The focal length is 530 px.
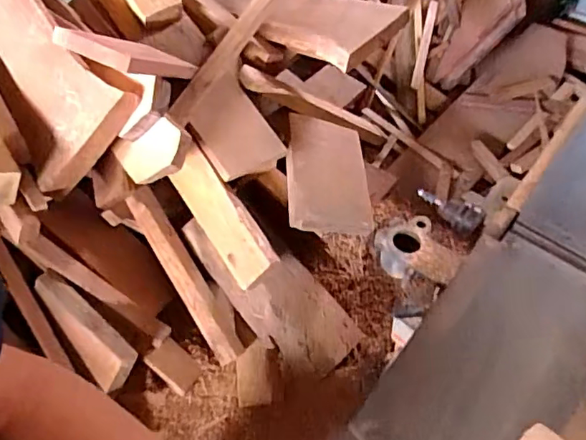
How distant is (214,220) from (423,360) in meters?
0.69

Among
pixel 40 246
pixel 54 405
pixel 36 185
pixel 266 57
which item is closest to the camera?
pixel 54 405

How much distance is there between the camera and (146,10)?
55.52 inches

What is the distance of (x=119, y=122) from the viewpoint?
1.15m

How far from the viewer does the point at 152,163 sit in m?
1.15

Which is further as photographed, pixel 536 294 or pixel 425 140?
pixel 425 140

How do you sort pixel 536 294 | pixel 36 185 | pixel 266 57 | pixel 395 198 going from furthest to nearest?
pixel 395 198 > pixel 266 57 > pixel 36 185 > pixel 536 294

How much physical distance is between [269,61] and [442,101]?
0.81m

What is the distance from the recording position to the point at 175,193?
4.273ft

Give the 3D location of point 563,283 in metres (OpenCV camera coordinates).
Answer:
(0.383, 0.090, 0.757)

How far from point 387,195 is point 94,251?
925 millimetres

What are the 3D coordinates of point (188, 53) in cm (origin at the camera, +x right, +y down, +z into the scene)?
(-27.8, -44.5, 142.4)

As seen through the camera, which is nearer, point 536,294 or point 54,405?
point 54,405

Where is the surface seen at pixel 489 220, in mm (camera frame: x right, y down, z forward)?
(313, 1, 850)

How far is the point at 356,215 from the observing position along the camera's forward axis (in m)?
1.34

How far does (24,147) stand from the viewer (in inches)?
44.91

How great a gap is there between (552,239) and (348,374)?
0.64m

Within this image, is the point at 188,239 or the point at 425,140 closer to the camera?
the point at 188,239

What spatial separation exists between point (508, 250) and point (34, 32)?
119.7cm

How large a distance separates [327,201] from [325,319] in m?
0.30

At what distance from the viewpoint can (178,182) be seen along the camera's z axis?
50.76 inches

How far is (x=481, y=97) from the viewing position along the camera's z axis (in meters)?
1.91

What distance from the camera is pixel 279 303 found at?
4.205 ft
